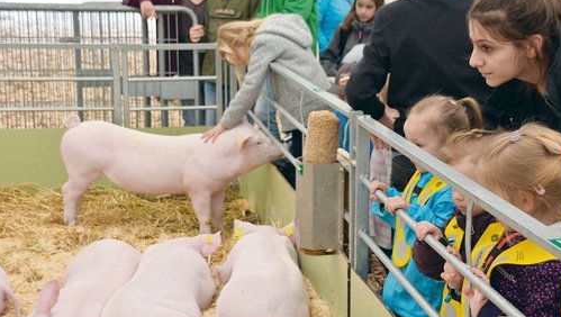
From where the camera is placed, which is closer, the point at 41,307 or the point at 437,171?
the point at 437,171

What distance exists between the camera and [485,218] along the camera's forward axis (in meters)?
2.36

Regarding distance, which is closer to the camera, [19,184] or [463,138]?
[463,138]

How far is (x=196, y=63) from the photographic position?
231 inches

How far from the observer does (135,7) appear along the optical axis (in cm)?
633

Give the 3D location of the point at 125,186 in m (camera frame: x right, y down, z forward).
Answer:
(-0.86, 0.15, 5.19)

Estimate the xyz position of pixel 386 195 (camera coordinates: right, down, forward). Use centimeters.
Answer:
(33, 11, 292)

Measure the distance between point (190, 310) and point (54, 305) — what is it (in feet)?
1.69

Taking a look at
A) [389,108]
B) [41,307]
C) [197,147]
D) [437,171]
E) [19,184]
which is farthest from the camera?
[19,184]

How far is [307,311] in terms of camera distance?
363 cm

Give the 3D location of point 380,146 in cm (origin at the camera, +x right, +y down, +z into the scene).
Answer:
(35, -4, 322)

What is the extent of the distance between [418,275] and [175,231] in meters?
2.62

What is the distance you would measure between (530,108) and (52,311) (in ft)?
6.28

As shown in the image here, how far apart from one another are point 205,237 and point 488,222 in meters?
2.17

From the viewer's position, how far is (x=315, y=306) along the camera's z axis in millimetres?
3849

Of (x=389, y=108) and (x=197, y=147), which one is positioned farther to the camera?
(x=197, y=147)

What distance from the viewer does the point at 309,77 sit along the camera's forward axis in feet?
15.3

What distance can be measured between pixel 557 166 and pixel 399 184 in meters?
1.26

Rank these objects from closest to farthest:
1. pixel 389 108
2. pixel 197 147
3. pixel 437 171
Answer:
pixel 437 171 → pixel 389 108 → pixel 197 147

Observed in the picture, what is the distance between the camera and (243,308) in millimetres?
3452

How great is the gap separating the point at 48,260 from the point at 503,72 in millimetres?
2969

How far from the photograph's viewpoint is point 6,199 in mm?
5780

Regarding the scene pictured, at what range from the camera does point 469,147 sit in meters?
2.63
